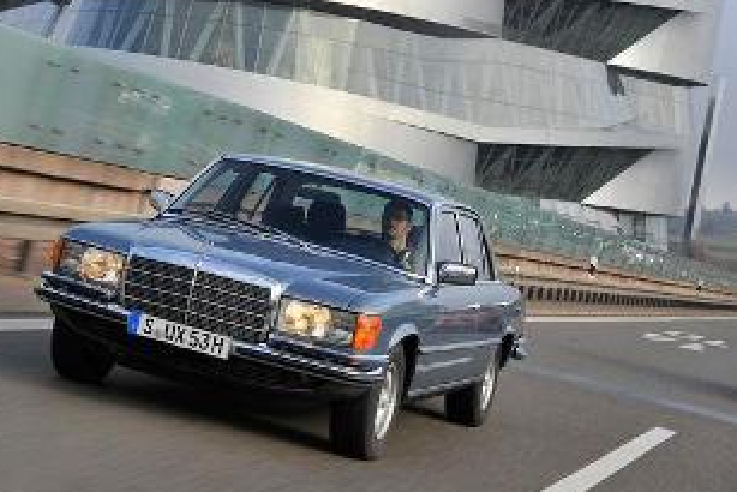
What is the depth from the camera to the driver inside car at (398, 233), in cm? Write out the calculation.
Opposite edges: (397, 199), (395, 263)
True size across the view ≈ 34.6 cm
Size in the image = sqrt((397 - 395)^2 + (263 - 199)^2) = 64 px
Focal length ≈ 1560 px
Distance from the camera = focal length * true size / size in the image = 1560 * 34.6 / 64 = 843.4 cm
